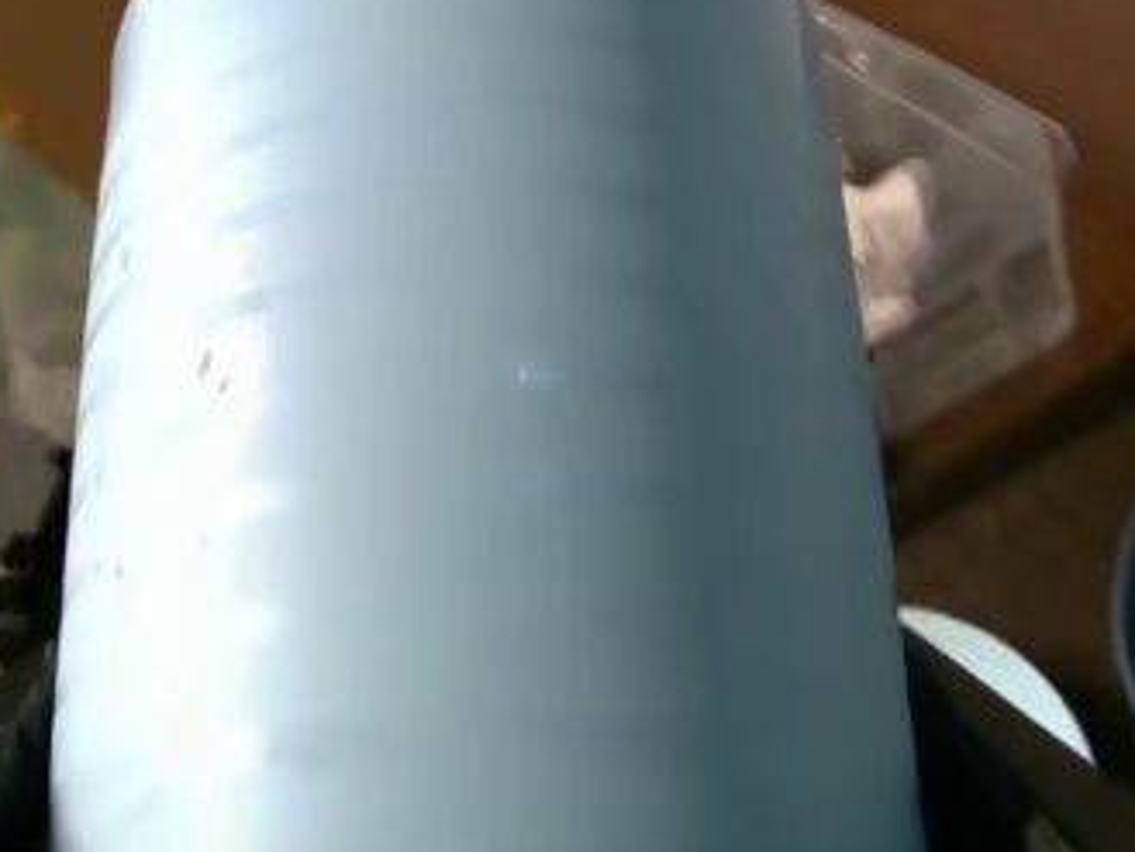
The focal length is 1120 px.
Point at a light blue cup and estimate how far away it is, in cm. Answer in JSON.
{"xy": [481, 701], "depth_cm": 6.6}
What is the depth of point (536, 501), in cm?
6.9
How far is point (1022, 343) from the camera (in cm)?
44.9
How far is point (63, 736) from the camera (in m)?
0.079
